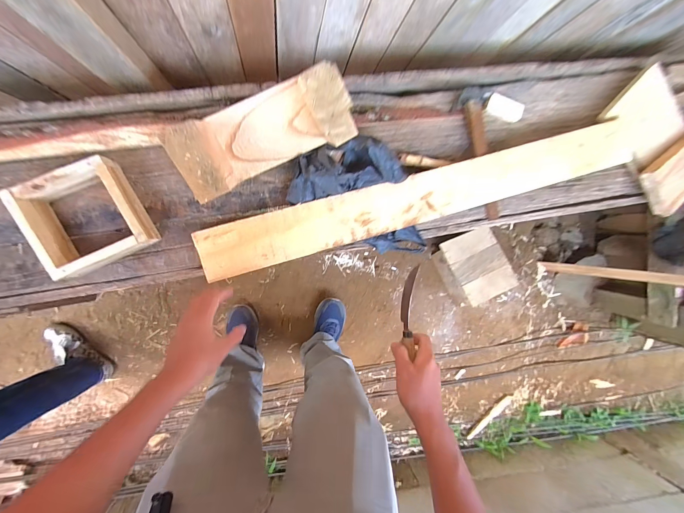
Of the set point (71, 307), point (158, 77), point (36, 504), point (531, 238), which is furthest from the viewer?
point (531, 238)

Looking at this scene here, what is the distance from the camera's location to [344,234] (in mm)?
601

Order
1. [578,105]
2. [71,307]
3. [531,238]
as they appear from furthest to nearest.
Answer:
[531,238] > [71,307] > [578,105]

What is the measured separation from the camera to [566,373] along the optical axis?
1.561 m

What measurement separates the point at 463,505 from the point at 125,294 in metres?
1.272

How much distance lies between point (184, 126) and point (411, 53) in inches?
23.22

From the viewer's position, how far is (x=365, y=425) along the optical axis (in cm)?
58.8

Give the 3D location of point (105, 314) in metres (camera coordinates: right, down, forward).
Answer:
(-0.914, 0.225, 1.182)

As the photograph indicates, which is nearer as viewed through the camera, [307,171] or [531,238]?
[307,171]

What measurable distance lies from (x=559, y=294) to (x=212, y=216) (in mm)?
1566

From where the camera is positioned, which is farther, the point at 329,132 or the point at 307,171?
the point at 307,171

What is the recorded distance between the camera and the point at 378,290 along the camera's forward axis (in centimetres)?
126.9

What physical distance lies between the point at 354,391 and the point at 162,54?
81.0 centimetres

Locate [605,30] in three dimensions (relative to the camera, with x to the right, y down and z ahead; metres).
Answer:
(0.667, -0.571, 0.774)

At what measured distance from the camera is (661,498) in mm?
1138

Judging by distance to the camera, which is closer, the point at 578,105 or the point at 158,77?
the point at 158,77

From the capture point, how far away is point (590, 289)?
1.430 meters

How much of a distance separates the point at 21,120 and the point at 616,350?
7.630ft

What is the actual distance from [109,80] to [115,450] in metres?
0.646

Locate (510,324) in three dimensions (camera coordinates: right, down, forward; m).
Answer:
(0.753, 0.305, 1.368)

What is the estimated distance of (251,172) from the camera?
0.580 metres

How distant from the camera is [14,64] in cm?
60.3

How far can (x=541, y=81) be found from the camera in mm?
708
